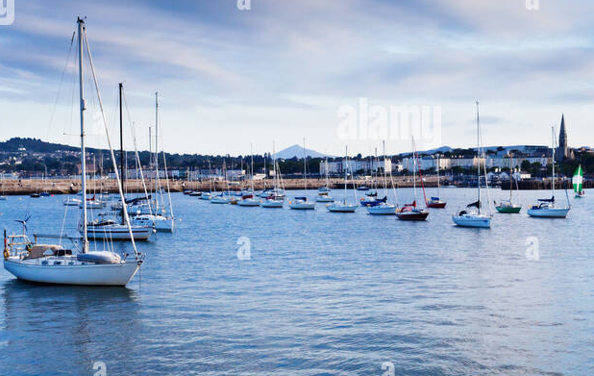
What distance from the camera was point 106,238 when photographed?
207ft

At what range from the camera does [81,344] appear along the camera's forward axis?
25.0 m

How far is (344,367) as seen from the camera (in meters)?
20.1

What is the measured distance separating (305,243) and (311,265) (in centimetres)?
1559

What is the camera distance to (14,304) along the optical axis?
3330 centimetres

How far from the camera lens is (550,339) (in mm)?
22638

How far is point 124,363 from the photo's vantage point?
2195cm

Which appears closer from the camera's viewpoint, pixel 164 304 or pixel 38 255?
pixel 164 304

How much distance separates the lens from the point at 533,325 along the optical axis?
81.9 ft

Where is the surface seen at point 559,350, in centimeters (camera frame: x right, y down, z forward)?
(933, 580, 2118)

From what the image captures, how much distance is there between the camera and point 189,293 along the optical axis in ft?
115

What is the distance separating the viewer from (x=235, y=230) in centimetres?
7911

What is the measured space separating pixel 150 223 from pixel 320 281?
33784 mm

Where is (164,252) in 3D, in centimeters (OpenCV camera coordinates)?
(-1106, 555, 5620)

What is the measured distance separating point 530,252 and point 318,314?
2833cm

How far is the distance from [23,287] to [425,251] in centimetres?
2976

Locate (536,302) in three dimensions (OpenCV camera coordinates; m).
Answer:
(11.86, 5.71, 29.61)

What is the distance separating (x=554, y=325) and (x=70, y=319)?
68.8 ft

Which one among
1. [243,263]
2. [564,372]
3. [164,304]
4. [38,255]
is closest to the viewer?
[564,372]

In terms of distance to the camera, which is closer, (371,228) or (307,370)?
(307,370)

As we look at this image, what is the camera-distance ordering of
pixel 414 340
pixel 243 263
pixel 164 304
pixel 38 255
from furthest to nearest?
pixel 243 263 > pixel 38 255 > pixel 164 304 > pixel 414 340

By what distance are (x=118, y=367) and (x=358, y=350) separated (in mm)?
7859

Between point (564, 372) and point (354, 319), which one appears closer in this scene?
point (564, 372)
